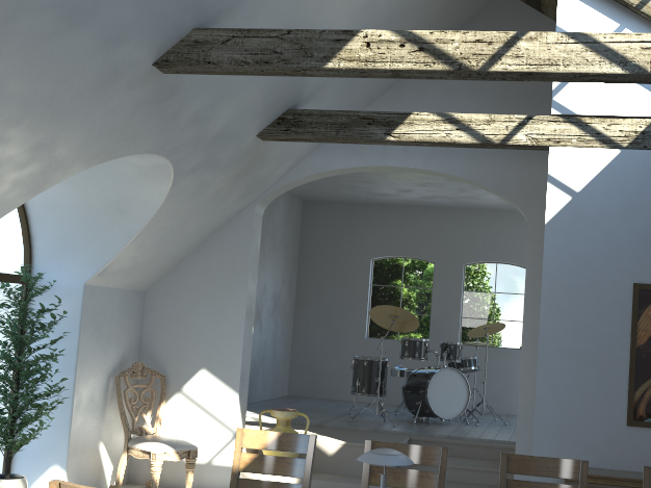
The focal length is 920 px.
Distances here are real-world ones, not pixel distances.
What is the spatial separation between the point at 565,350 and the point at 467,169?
223 cm

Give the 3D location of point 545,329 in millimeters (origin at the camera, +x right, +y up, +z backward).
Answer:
(1647, -639, -6810)

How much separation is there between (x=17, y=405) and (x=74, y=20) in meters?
3.50

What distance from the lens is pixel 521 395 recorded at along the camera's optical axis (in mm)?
8035

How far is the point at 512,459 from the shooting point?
489 centimetres

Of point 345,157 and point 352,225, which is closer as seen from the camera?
point 345,157

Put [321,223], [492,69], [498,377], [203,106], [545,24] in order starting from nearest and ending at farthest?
[492,69], [203,106], [545,24], [498,377], [321,223]

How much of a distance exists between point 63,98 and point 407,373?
7433 mm

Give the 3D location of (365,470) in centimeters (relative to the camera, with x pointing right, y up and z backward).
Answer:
(22, -124, -504)

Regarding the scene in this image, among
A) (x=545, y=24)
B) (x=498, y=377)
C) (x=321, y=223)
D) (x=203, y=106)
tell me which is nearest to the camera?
(x=203, y=106)

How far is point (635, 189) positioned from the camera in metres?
6.75

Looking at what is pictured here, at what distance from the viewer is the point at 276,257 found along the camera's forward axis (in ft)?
42.5

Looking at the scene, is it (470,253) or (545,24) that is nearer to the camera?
(545,24)

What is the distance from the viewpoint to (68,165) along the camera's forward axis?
19.8 feet

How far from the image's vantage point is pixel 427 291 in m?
13.6

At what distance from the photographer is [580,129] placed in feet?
22.7

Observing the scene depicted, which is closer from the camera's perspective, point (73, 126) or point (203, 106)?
point (73, 126)

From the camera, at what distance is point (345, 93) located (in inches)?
315

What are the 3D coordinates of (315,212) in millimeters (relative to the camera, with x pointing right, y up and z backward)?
(-144, 473, -14046)

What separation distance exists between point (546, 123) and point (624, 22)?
963mm

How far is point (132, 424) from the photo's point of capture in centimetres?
845

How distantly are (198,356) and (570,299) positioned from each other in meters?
3.69

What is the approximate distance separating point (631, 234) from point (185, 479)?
468 centimetres
